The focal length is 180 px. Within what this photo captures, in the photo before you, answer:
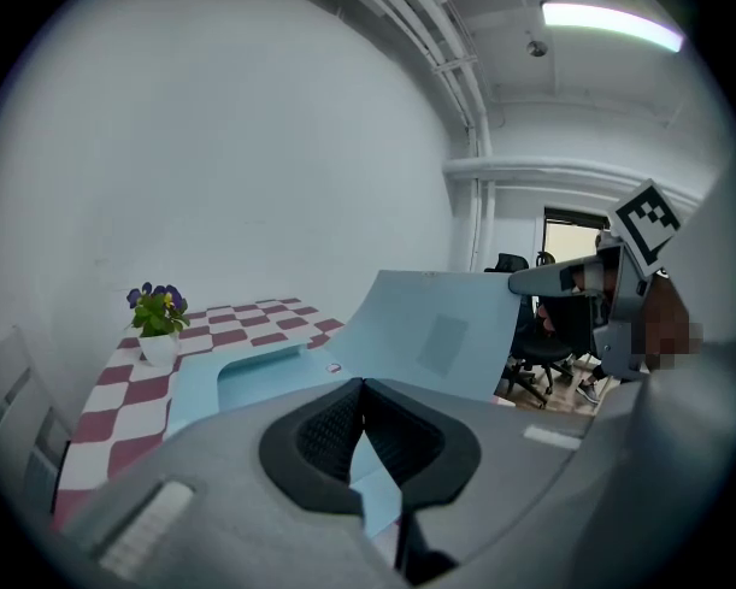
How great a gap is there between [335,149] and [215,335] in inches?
36.54

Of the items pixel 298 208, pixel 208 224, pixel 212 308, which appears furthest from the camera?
pixel 298 208

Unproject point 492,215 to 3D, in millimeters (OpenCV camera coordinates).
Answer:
(1374, -877, 1701)

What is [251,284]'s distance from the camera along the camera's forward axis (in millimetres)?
620

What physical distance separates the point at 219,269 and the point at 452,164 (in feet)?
7.259

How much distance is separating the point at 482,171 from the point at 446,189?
44.0 cm

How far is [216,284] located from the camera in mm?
523

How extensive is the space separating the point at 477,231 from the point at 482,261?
0.346 metres

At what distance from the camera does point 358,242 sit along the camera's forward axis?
994 mm

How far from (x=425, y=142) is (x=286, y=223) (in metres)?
1.547

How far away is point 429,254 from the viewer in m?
1.728

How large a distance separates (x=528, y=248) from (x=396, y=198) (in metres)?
1.695

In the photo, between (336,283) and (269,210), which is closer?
(269,210)

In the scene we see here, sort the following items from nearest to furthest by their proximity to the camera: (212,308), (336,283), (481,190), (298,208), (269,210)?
(212,308), (269,210), (298,208), (336,283), (481,190)

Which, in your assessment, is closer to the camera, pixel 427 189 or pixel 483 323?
pixel 483 323

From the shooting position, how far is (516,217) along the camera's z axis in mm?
1673

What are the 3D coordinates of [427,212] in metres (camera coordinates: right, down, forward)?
(0.541, -0.747, 1.536)

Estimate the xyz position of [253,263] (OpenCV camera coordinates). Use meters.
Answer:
(-0.433, -0.120, 0.611)

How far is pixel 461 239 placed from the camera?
2.127m

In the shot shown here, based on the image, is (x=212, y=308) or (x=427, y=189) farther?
(x=427, y=189)

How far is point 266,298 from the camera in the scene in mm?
674

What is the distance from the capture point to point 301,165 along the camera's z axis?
2.140 feet

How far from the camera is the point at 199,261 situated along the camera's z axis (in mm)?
467
